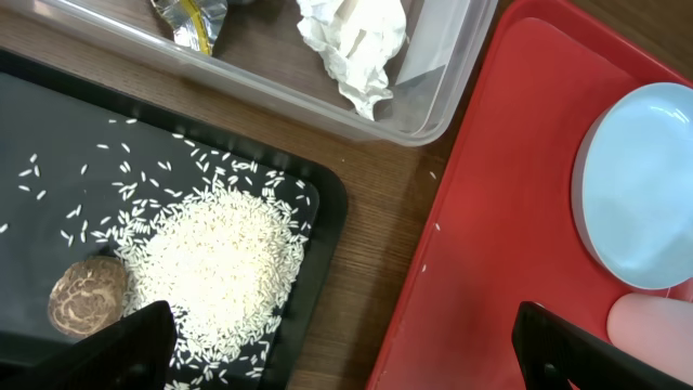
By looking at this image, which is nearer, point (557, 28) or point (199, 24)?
point (199, 24)

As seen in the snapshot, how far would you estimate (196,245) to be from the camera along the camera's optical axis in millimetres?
232

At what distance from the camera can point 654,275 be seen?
0.33 m

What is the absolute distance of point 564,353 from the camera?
7.4cm

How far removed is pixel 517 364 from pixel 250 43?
13.27 inches

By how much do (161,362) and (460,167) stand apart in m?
0.25

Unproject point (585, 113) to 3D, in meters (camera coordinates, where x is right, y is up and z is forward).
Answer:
(0.212, 0.074, 0.310)

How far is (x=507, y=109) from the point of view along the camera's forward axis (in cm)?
29.1

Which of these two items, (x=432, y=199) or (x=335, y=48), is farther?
(x=432, y=199)

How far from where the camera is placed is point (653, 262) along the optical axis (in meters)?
0.33

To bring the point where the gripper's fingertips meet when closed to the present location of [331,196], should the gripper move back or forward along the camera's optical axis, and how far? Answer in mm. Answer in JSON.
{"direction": "forward", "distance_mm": 155}

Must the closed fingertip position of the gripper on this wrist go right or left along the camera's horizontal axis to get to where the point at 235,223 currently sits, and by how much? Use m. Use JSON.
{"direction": "left", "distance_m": 0.075}

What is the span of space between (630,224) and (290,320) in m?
0.32

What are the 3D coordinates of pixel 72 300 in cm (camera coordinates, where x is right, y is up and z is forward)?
(-15.4, -5.9, 19.4)

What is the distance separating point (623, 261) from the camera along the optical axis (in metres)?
0.33

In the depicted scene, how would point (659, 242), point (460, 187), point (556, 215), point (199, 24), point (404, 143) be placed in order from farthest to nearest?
point (659, 242) > point (556, 215) > point (460, 187) > point (199, 24) > point (404, 143)

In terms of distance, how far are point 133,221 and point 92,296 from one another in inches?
1.91

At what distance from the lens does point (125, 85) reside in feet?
0.72

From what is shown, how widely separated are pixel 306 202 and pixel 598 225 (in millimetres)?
268

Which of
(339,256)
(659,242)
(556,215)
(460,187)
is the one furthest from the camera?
(659,242)

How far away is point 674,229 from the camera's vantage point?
340 millimetres

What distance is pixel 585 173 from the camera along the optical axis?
0.30 meters

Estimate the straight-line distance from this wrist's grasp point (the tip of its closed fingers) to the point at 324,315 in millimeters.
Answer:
176

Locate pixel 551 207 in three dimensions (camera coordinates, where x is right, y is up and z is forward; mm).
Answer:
(180, -10, 307)

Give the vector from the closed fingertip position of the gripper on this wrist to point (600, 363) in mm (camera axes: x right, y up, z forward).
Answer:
(48, 3, -31)

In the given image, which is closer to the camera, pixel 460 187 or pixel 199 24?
pixel 199 24
